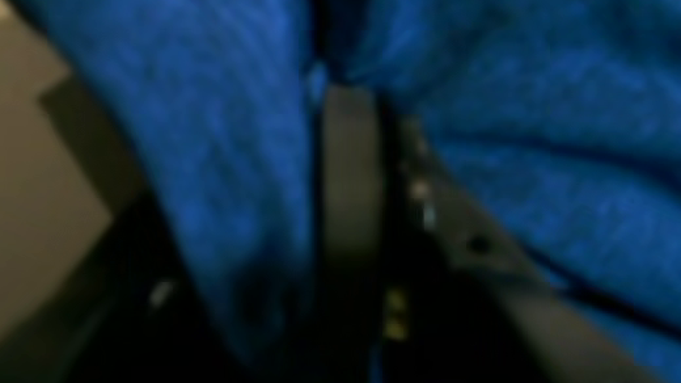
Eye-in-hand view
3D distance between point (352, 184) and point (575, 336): 4 cm.
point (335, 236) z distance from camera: 10 cm.
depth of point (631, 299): 13 cm.
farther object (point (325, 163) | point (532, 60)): Point (532, 60).
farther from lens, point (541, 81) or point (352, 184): Point (541, 81).
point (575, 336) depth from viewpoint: 7 cm.
